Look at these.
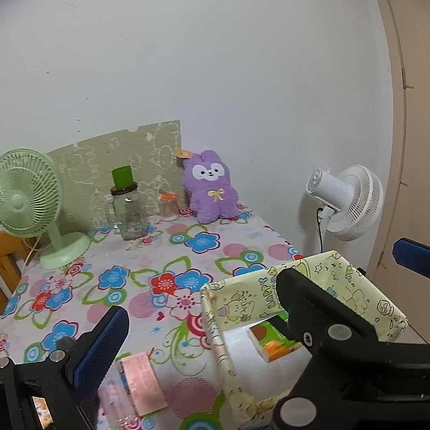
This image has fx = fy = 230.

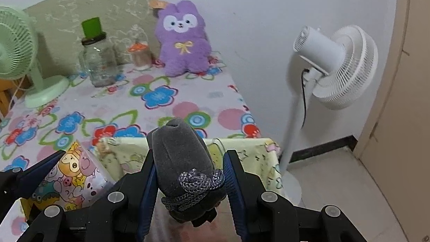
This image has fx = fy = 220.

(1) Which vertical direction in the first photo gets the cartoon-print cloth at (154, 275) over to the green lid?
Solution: up
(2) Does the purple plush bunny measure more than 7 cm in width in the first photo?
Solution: yes
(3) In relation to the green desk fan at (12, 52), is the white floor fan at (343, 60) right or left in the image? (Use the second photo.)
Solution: right
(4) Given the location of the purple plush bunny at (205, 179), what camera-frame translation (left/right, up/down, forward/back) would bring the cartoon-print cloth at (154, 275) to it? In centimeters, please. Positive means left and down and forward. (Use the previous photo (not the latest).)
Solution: (-9.0, -23.8, 16.1)
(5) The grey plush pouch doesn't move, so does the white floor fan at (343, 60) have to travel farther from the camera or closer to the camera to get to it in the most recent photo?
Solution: closer
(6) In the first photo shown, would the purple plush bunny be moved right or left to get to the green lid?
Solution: left
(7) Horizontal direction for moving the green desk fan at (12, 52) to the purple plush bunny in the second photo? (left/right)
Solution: right
